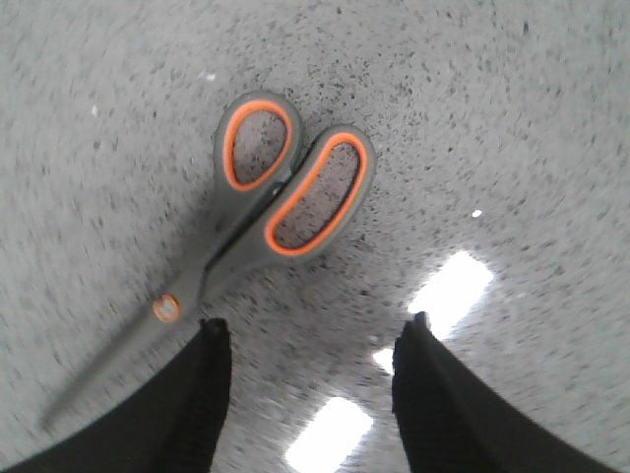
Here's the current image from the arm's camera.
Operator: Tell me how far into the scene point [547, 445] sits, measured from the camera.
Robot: Close to 0.068 m.
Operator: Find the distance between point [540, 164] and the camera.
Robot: It's roughly 0.235 m from the lens.
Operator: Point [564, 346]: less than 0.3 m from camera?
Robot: Yep.
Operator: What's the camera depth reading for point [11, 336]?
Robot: I'd say 0.236 m.
